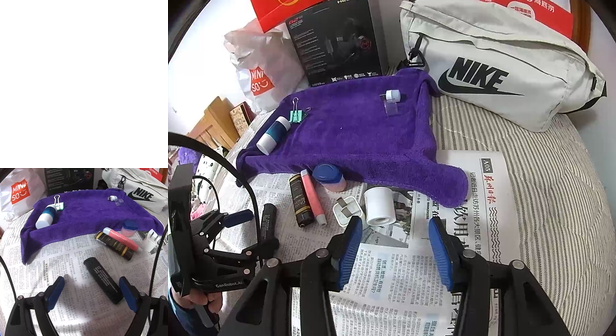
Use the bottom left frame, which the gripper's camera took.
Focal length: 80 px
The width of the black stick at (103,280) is 0.021 m.
